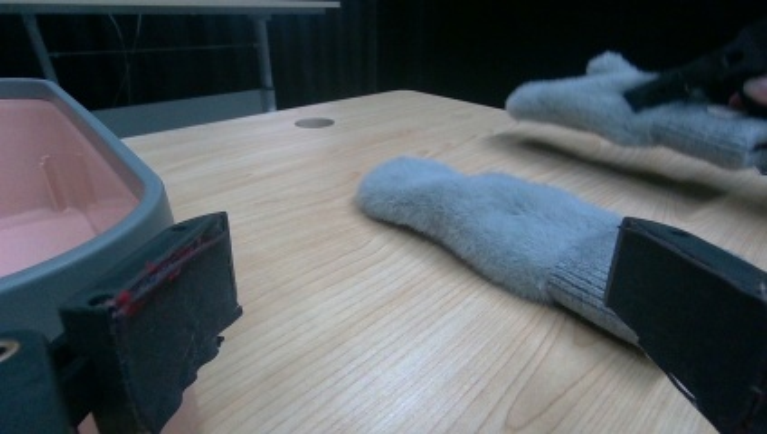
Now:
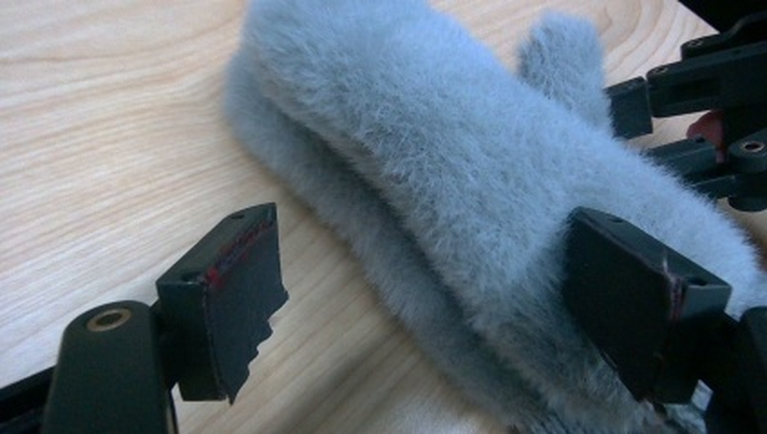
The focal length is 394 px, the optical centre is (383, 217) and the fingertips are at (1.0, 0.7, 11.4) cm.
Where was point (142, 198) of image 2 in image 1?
[325, 238]
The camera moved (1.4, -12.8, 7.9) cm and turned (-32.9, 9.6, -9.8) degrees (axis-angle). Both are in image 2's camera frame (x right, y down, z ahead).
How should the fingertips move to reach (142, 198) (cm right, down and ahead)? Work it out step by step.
In image 1: (325, 238)
Lens distortion: small
Without the rotation = (325, 238) rotated by (32.9, -9.6, 9.8) degrees = (257, -34)
Parallax in y = -34 - 198 = -232 px
Pixels from centre = -34 - 217 = -251 px
Depth = (focal length × move down - pixels from centre × move ahead) / parallax = (394 × (-12.8) - (-251) × 7.9) / (-232) = (-5043.2 - (-1982.9)) / (-232) = -3060.3 / (-232) = 13.2 cm
Right of the camera = (x - centre x) × depth / focal length = (142 - 383) × 13.2 / 394 = -8.1 cm
Down from the camera = (y - centre y) × depth / focal length = (198 - 217) × 13.2 / 394 = -0.6 cm
From the fingertips = (right, down, depth) - fingertips = (-8.1, -0.6, 13.2) - (1.0, 0.7, 11.4) = (-9.1, -1.3, 1.8) cm
Between the fingers? no
